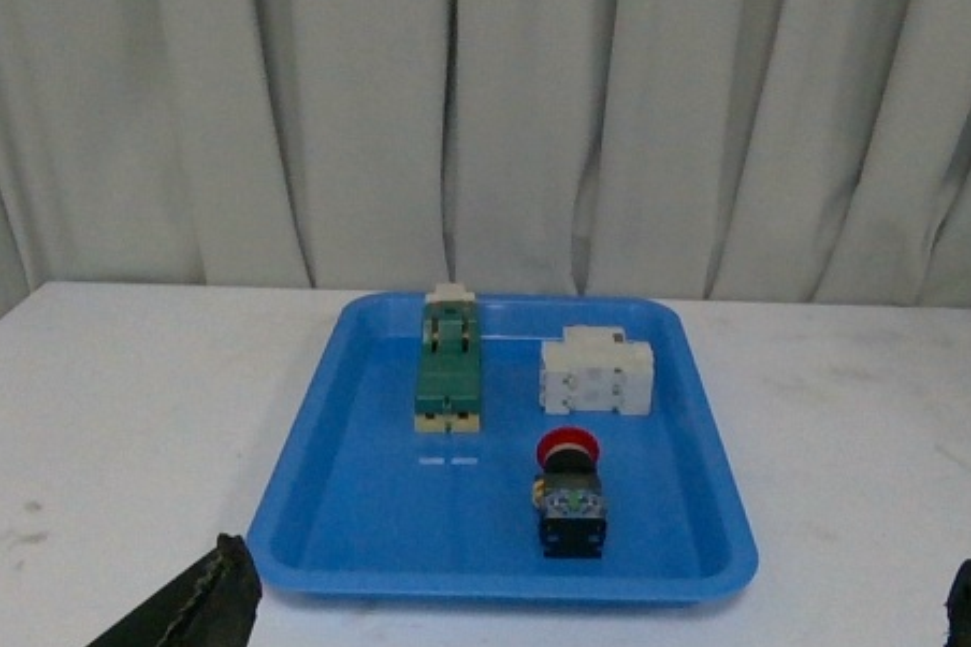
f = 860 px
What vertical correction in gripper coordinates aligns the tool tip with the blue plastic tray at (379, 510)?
26 centimeters down
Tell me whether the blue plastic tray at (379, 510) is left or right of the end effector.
left
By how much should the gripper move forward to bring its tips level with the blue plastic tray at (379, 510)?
33 centimeters
